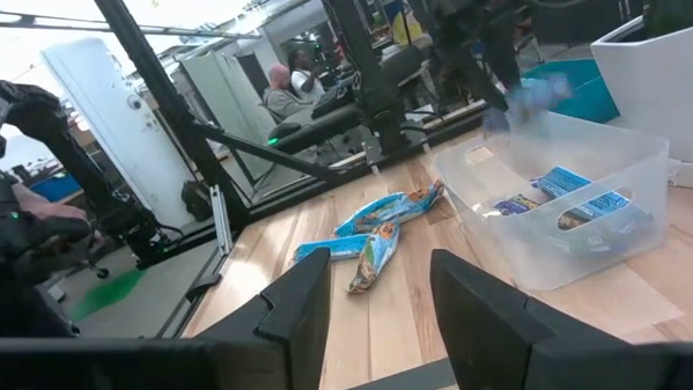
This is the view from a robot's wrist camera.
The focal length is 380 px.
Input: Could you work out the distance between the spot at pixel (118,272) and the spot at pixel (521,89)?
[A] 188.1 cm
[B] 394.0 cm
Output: [B] 394.0 cm
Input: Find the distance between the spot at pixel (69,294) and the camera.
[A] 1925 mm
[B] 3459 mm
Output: [B] 3459 mm
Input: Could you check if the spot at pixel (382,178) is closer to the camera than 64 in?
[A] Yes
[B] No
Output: [A] Yes
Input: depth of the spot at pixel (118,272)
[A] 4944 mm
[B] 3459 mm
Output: [B] 3459 mm
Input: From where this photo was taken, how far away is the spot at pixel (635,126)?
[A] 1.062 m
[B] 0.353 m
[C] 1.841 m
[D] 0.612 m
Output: [B] 0.353 m
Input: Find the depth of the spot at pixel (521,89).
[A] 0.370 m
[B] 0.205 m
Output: [A] 0.370 m
